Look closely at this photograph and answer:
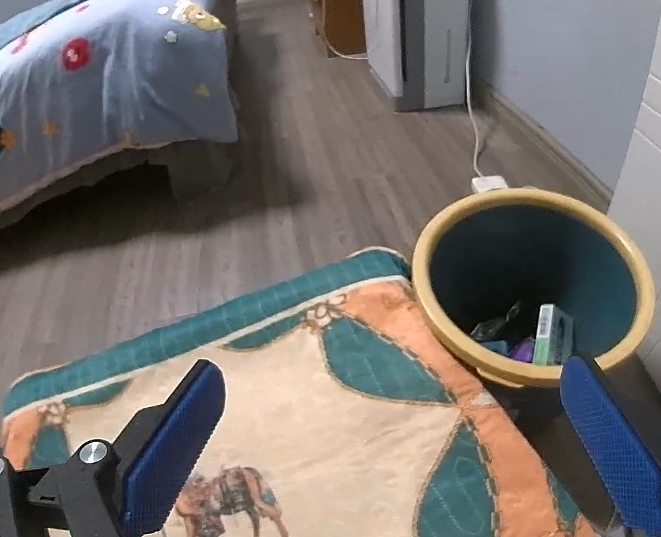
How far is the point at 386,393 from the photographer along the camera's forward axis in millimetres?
345

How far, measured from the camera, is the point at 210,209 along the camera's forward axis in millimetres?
971

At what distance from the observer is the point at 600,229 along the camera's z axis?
40.8 cm

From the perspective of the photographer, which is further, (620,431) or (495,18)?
(495,18)

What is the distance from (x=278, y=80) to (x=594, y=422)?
1.647 meters

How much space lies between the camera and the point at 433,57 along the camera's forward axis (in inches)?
42.39

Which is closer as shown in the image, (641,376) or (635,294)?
(635,294)

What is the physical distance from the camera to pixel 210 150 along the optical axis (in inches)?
37.16

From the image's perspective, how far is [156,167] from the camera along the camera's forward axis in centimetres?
115.8

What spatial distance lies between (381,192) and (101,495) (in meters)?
0.905

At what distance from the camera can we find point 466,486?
0.903ft

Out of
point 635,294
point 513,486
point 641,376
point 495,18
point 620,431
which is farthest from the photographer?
point 495,18

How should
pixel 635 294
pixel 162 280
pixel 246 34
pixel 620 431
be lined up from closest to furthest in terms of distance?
pixel 620 431 < pixel 635 294 < pixel 162 280 < pixel 246 34

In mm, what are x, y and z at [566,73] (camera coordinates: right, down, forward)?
(510, -433, 744)

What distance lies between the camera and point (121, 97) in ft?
2.486

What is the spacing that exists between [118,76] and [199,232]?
0.395 m

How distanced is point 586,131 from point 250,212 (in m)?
0.774

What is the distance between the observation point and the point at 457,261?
0.484 m

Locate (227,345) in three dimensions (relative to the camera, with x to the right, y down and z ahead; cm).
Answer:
(-10.3, 7.6, 40.2)

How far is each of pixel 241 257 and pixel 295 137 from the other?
48.3 centimetres

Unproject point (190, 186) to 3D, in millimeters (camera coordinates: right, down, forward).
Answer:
(-352, -196, 991)

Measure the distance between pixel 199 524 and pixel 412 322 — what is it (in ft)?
0.886

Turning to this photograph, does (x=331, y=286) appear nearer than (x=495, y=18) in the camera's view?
Yes
